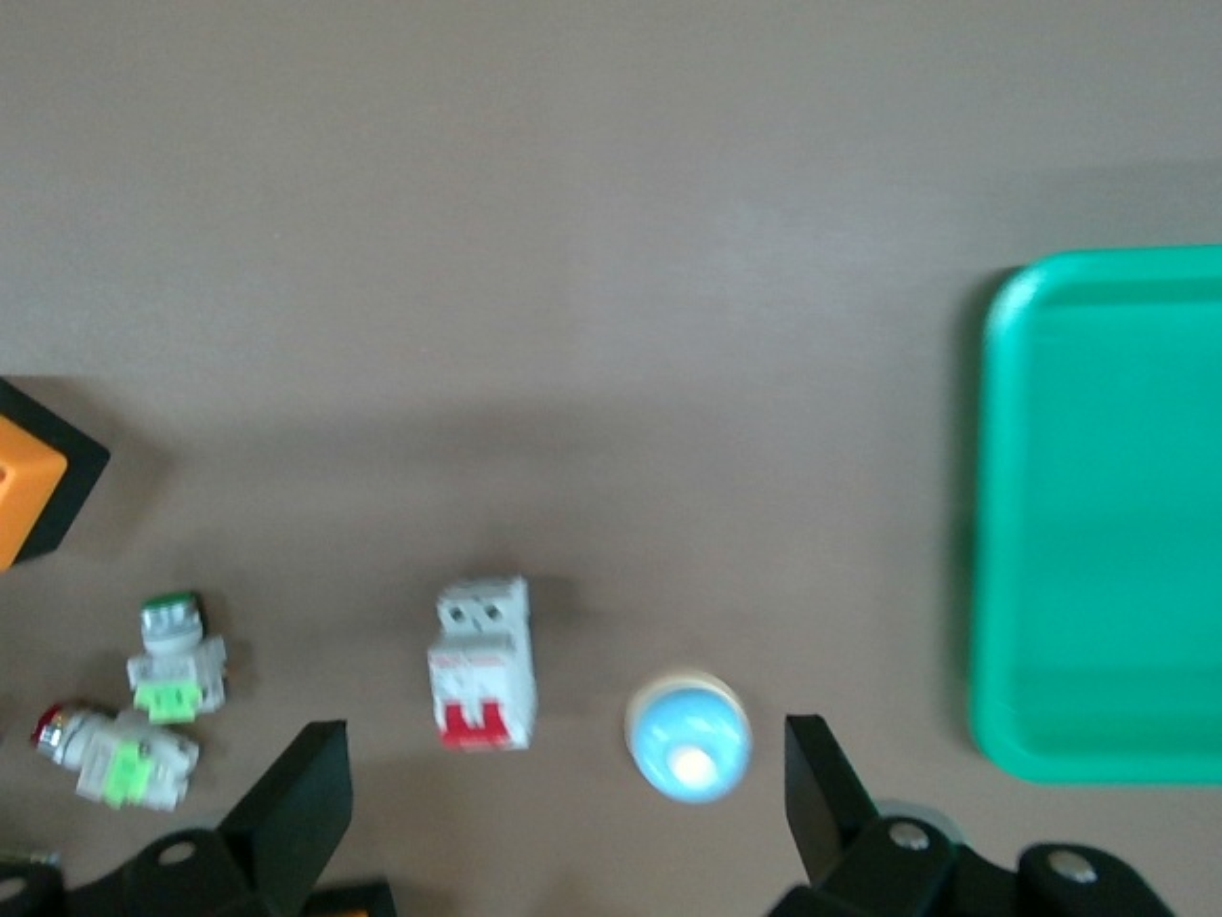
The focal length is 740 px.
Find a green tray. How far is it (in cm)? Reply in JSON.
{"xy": [1096, 619], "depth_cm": 38.9}
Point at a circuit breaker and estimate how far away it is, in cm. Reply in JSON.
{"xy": [482, 669], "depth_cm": 34.1}
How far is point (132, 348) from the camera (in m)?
0.391
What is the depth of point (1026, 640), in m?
0.393
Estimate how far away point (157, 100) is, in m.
0.370
